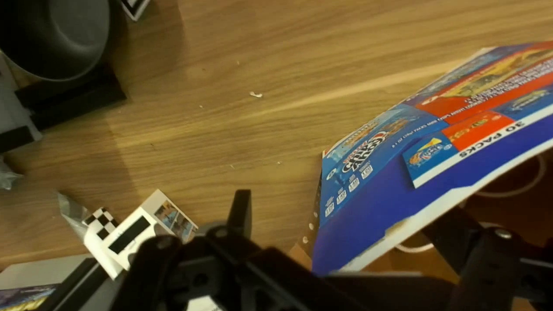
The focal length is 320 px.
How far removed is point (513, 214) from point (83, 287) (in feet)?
2.000

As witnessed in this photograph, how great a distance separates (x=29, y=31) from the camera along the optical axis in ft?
1.391

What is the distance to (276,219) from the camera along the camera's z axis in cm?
51.5

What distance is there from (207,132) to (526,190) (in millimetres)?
434

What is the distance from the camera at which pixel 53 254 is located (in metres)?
0.583

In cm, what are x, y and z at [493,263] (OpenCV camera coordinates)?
(6.2, 3.1, 9.1)

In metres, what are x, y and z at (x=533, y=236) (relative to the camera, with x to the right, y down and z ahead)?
(0.288, 0.091, 0.358)

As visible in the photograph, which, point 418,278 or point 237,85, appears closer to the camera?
point 418,278

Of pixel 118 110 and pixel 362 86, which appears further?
pixel 118 110

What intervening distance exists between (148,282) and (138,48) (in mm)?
426

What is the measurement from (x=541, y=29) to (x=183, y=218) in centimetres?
54.4

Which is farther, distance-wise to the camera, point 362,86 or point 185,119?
point 185,119

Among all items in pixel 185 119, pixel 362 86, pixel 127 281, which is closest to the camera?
pixel 127 281

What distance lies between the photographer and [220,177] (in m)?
0.497

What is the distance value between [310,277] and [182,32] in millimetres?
417

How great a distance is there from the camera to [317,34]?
1.344 ft

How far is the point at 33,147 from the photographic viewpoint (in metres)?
0.509

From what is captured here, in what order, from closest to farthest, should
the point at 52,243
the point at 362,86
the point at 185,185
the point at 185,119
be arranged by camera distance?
the point at 362,86 < the point at 185,119 < the point at 185,185 < the point at 52,243

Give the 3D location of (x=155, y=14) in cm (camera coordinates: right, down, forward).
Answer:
(-16.0, -18.6, 42.3)

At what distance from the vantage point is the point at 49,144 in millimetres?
504

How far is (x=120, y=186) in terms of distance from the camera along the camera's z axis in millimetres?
520

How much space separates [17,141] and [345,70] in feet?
1.528

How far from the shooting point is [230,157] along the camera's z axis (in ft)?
1.585
